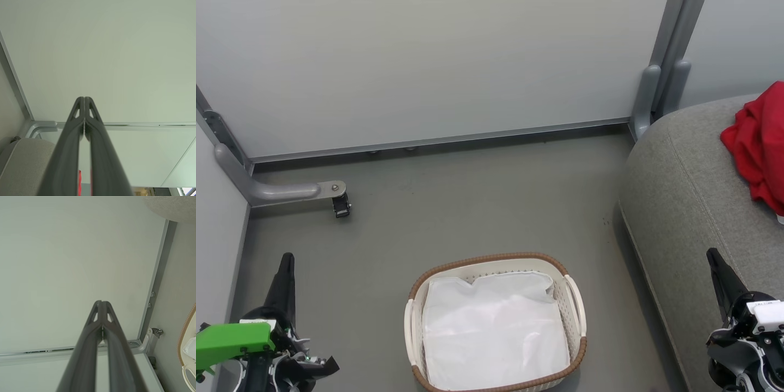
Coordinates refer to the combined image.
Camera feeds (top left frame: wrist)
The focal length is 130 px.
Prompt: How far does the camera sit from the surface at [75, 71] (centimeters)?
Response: 70.0 cm from the camera.

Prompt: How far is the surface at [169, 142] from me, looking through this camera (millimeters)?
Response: 985 mm or so.

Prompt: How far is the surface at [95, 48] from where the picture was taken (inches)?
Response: It's 25.5 in away.

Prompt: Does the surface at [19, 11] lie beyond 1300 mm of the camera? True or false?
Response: false

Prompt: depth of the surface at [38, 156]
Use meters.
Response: About 0.620 m.

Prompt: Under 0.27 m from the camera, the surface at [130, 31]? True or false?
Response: false

